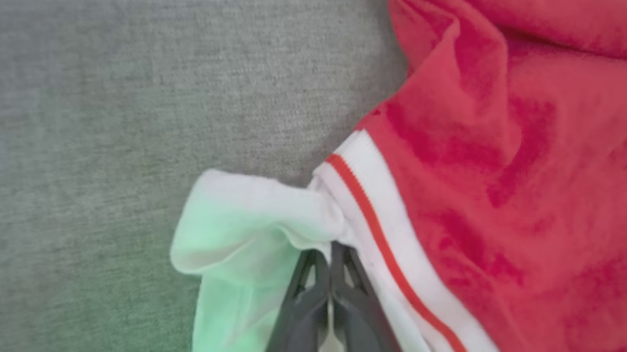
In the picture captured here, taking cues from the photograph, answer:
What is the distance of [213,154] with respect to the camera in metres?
0.114

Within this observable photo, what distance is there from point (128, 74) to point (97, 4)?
2.9cm

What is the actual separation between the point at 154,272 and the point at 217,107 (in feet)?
0.189

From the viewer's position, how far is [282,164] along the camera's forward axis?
116 millimetres

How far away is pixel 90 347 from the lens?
0.331 ft

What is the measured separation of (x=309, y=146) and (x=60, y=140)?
79mm

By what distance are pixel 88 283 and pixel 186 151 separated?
50 millimetres

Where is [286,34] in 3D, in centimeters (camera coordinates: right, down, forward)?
(-1.0, -5.1, 12.4)

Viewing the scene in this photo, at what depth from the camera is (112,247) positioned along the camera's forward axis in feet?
0.346

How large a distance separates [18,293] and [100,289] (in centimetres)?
2.3

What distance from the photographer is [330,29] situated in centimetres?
12.7

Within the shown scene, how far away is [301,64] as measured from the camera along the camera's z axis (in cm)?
12.3

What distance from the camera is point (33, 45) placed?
11.3 cm

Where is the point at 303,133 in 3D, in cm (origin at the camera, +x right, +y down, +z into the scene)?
(-0.3, -1.5, 11.9)

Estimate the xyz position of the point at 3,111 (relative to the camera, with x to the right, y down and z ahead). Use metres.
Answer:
(-0.099, -0.020, 0.108)

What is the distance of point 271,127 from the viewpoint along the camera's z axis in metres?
0.118

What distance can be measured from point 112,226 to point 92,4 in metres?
0.077

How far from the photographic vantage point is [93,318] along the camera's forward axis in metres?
0.102
